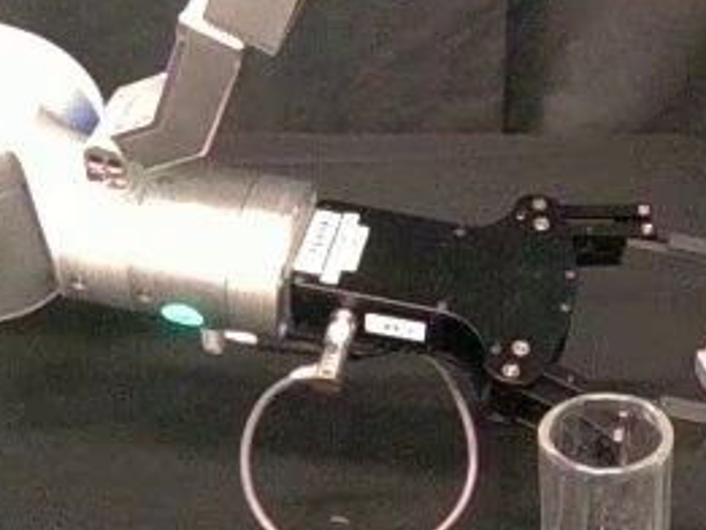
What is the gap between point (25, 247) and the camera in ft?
1.264

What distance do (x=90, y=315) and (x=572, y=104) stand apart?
0.415m

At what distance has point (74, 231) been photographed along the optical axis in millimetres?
372

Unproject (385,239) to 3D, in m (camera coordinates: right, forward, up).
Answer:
(0.012, 0.381, 0.009)

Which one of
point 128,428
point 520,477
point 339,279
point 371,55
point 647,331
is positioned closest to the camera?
point 339,279

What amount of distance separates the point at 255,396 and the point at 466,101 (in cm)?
37.2

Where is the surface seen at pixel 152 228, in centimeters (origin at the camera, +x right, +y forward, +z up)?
(-6.5, 36.9, 1.2)

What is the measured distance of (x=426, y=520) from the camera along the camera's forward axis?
1.402ft

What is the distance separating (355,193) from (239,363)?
0.223 meters

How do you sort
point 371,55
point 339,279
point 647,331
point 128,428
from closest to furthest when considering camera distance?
point 339,279 < point 128,428 < point 647,331 < point 371,55

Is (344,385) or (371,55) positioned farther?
(371,55)

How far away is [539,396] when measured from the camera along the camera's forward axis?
0.348 meters

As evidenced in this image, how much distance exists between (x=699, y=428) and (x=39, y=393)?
0.303m

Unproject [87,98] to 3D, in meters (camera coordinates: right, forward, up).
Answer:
(-0.098, 0.423, 0.063)

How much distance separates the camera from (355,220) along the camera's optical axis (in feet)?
1.267

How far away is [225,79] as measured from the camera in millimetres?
313

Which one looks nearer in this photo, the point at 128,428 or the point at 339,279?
the point at 339,279

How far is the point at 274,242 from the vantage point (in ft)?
1.204

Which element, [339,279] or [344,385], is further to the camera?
[344,385]

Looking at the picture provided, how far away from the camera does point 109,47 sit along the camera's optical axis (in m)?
0.778

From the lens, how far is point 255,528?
1.402 feet

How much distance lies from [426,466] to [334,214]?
0.131 meters

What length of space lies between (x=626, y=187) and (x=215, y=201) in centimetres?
42.9
